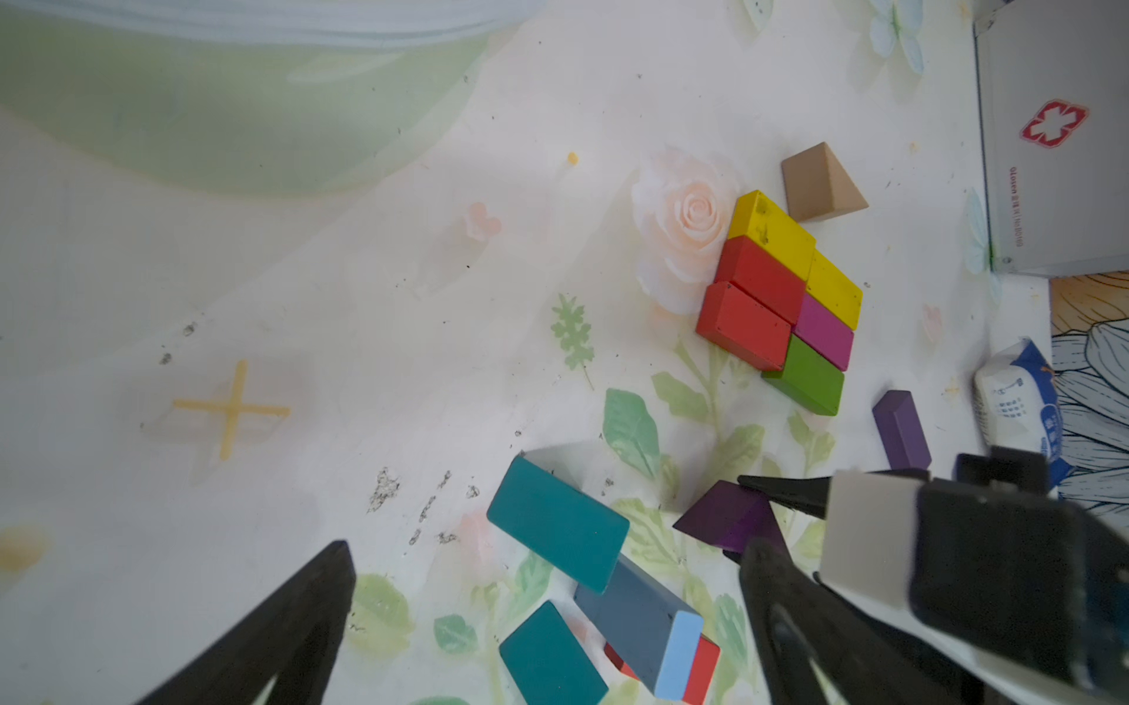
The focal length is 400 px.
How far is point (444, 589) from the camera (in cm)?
16.7
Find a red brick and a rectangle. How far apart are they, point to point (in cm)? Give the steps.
Red brick: pixel (738, 324), depth ~ 23.0 cm
Rectangle: pixel (570, 530), depth ~ 16.3 cm
Offset in the image plane ~ 13.0 cm
Depth offset = 23.0 - 16.3 = 6.7 cm
Distance = sqrt(offset in the image plane**2 + depth offset**2) = sqrt(13.0**2 + 6.7**2) = 14.6 cm
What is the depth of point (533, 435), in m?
0.188
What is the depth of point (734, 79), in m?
0.260
